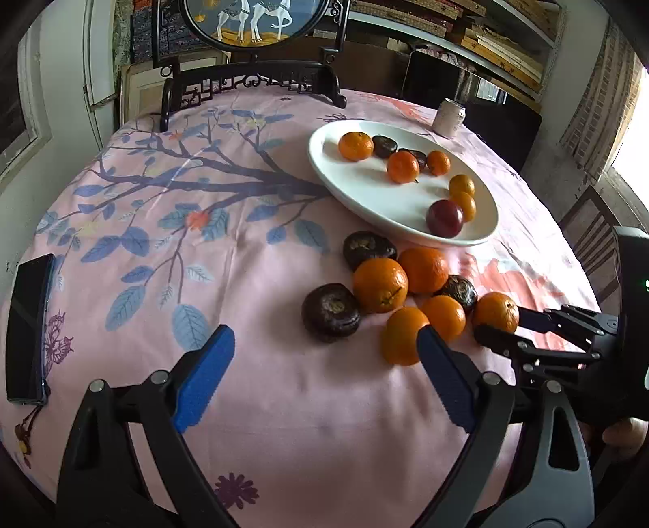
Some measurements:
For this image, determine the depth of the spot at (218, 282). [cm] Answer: 17.7 cm.
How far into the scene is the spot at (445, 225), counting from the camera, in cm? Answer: 22.2 cm.
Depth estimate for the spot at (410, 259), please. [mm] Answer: 182 mm.
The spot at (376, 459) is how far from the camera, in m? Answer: 0.115 m.
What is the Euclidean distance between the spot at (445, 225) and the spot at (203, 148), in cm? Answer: 32.2 cm.
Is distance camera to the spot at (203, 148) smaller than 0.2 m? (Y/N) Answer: N.
